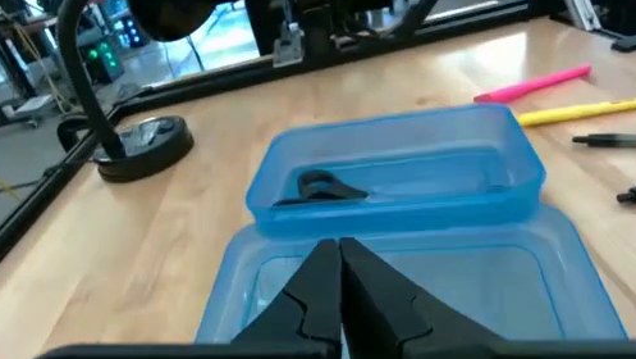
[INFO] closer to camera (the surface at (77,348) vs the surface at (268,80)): surface at (77,348)
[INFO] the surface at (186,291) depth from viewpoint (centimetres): 31.0
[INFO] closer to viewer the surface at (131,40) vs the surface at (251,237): surface at (251,237)
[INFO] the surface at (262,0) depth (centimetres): 102.6
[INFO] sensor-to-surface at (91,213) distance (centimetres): 44.5
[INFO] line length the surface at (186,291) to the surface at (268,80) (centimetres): 46.2
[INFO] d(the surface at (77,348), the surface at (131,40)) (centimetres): 574.5
